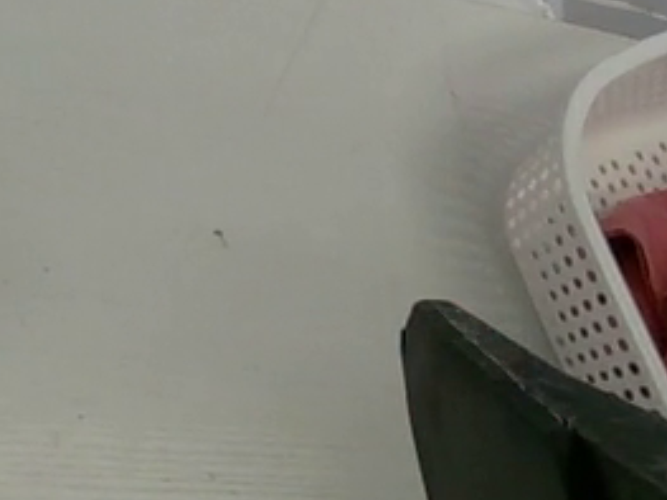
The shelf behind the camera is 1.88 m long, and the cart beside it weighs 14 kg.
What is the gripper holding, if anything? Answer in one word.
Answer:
Nothing
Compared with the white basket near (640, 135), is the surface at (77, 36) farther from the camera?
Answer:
Nope
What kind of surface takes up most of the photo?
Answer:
A plain, pale flat surface
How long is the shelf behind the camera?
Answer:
The shelf behind the camera is 1.88 m long.
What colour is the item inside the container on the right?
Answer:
The item inside the container is red.
